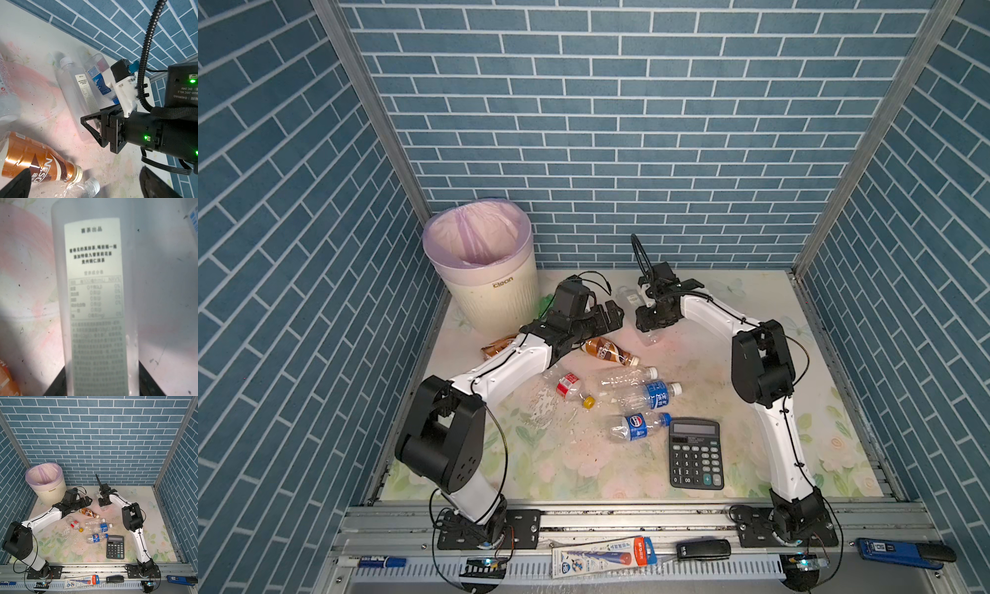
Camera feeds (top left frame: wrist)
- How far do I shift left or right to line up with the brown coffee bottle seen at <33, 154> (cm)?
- left: 7.7cm
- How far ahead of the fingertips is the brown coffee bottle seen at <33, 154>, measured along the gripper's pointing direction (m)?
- ~0.061m
